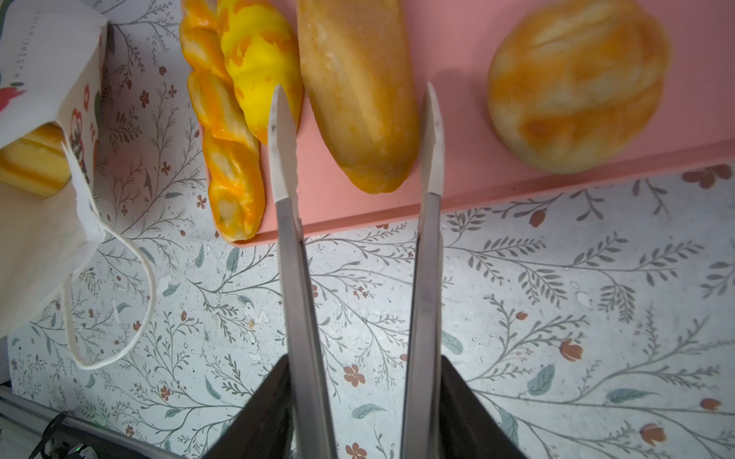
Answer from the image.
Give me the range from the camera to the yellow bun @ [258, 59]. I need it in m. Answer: 0.183
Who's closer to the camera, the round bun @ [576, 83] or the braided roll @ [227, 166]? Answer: round bun
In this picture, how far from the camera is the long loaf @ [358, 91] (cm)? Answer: 14.1
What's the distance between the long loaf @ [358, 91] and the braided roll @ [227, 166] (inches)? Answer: 5.1
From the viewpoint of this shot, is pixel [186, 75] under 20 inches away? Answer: yep
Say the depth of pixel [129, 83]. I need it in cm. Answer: 29.3
